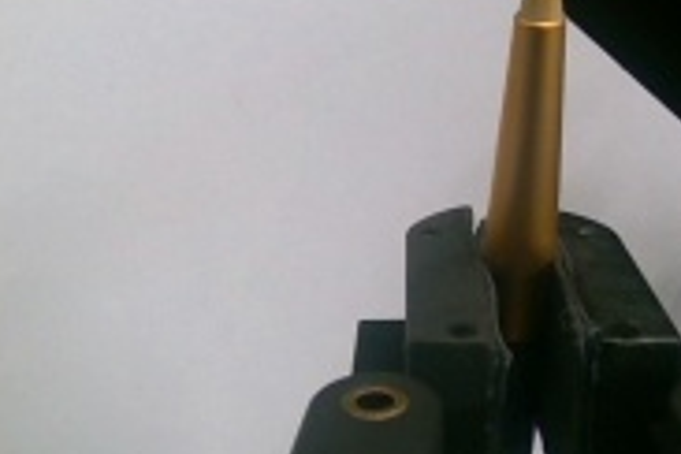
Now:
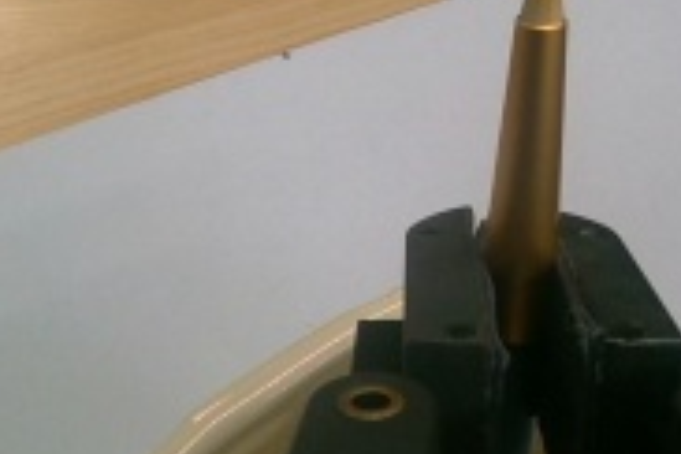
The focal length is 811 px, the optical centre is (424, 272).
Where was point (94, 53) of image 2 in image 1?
out of view
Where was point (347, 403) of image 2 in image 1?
on the gripper
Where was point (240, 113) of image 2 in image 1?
out of view
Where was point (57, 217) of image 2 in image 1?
out of view
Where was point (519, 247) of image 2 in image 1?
on the gripper
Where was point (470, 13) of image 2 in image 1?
out of view
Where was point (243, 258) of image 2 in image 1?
out of view
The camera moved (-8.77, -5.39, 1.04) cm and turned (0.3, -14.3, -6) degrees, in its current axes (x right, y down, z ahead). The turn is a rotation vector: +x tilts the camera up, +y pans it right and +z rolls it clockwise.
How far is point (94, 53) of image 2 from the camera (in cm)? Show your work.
Match in image 1: out of view, so can't triangulate
Depth by eye ~ 32.4 cm
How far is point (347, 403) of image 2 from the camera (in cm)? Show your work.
Match in image 1: it moves with the camera, so can't triangulate
Depth by eye ~ 7.5 cm
